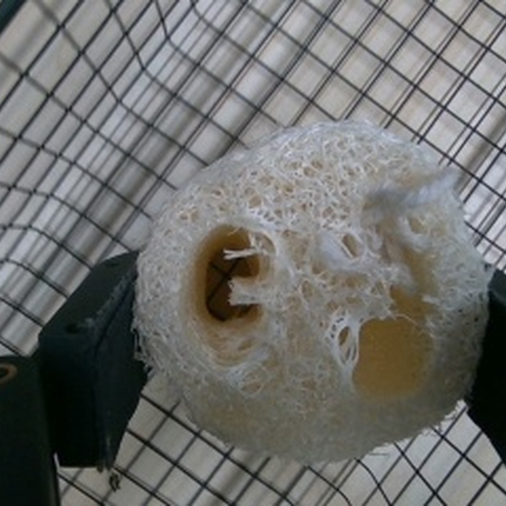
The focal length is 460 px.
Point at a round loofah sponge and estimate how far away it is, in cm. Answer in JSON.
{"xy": [310, 283], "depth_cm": 6.5}
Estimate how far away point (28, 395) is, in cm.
6.1
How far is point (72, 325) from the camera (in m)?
0.069
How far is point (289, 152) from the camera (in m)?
0.062
